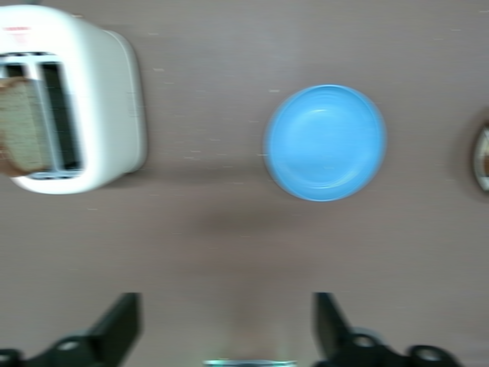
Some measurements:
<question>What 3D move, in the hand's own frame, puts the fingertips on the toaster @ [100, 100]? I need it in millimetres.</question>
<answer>174 mm left, 152 mm up, 219 mm forward.</answer>
